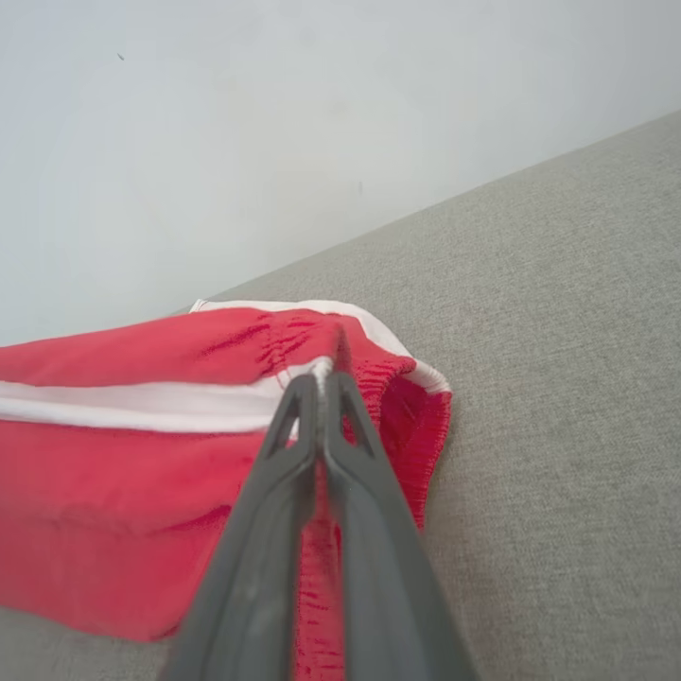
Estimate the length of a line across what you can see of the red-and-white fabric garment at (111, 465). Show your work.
Physical size ≈ 13.6 cm
Edge pixels: (87, 334), (145, 640)
Apparent size = √((145 - 87)² + (640 - 334)²) = 311 px
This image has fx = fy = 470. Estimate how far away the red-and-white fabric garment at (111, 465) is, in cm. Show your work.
Depth = focal length · physical size / apparent size = 470 · 13.6 / 311 = 20.6 cm
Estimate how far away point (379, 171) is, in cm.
57.5
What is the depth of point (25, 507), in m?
0.220
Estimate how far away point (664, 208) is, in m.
0.247
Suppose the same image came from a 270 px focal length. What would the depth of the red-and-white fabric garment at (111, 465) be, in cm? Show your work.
Depth = focal length · physical size / apparent size = 270 · 13.6 / 311 = 11.8 cm
